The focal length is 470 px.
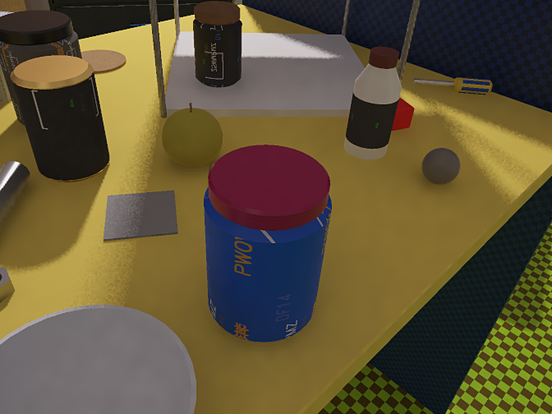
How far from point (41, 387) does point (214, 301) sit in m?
0.12

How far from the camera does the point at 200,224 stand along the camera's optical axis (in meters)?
0.45

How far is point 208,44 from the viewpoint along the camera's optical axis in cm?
62.0

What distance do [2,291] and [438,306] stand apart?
87.3 centimetres

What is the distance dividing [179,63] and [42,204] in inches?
14.03

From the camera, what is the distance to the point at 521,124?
0.65m

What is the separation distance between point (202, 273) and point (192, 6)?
198.5 centimetres

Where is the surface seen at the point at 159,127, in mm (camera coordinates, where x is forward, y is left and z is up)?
(585, 146, 99)

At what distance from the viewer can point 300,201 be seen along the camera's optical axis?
279 millimetres

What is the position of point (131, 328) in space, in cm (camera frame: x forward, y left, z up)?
(30.8, 9.6, -8.0)

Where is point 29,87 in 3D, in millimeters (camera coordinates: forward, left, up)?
(416, 221, 107)

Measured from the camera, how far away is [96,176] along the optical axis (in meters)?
0.50

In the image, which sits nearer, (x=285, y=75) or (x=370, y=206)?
(x=370, y=206)

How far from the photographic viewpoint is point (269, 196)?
0.28m

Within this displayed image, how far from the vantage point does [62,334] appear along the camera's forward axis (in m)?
0.30

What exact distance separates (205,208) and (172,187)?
200 millimetres

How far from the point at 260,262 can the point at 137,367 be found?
0.11 m

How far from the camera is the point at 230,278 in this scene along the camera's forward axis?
307 mm

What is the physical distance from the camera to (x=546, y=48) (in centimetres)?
66.8
